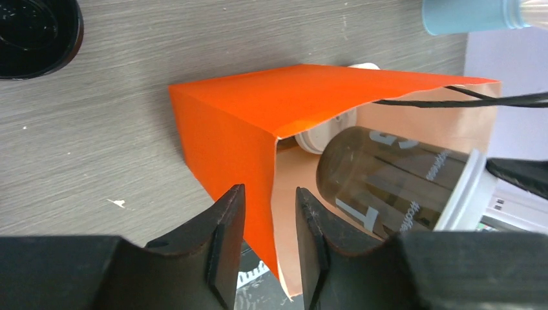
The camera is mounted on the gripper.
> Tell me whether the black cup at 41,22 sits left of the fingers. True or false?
True.
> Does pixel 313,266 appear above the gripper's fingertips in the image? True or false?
False.
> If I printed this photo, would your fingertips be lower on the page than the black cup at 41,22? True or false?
True.
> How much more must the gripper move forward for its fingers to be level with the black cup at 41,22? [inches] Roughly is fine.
7 inches along the approach axis.
